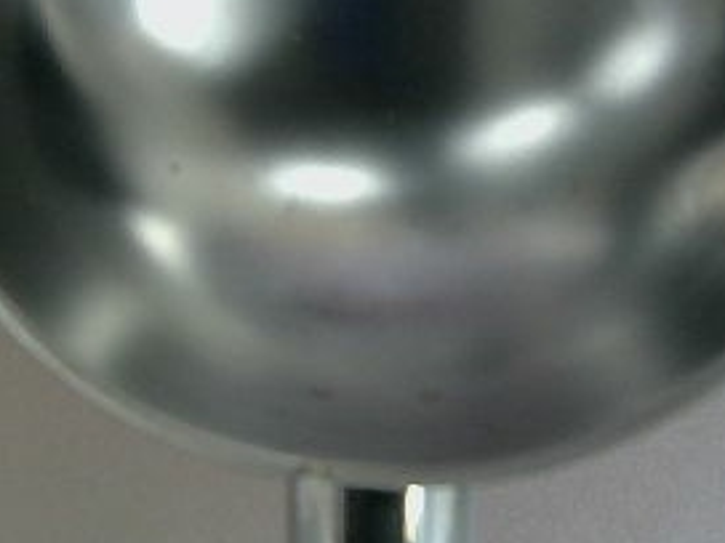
shallower of the surface at column 139, row 541 and the surface at column 603, row 171: The surface at column 603, row 171
the surface at column 553, row 184 depth value: 110 mm
the surface at column 166, row 57 depth value: 113 mm
